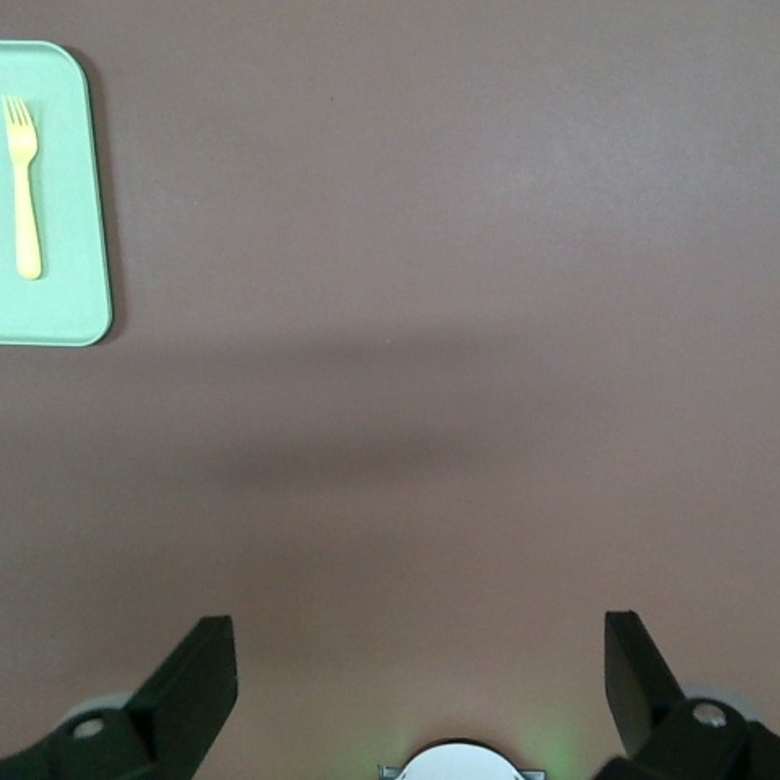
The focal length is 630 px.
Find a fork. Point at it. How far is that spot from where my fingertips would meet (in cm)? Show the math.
Where the fingertips would meet: pixel (420, 621), depth ≈ 16.4 cm
Fork: pixel (21, 184), depth ≈ 57.0 cm
Ahead = object depth - fingertip depth = 57.0 - 16.4 = 40.6 cm
Right of the fingertips ≈ -39.2 cm
Down from the fingertips ≈ -25.0 cm
Total distance = √(ahead² + right² + down²) = √(40.6² + (-39.2)² + (-25.0)²) = 61.7 cm
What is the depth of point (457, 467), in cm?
61.1
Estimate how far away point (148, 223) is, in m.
0.58
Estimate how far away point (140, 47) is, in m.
0.54
